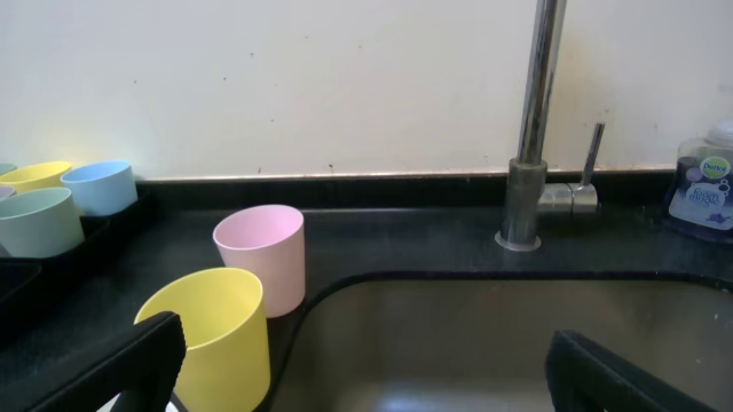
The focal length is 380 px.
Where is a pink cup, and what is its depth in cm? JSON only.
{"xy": [258, 235], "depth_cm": 34.9}
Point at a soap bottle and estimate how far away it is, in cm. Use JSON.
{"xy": [699, 207], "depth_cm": 40.0}
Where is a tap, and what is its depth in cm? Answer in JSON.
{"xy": [533, 196], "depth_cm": 38.0}
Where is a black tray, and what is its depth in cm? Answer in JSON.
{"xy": [39, 280], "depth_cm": 34.7}
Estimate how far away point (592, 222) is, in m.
0.439
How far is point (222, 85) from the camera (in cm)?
46.6
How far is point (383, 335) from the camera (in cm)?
35.9
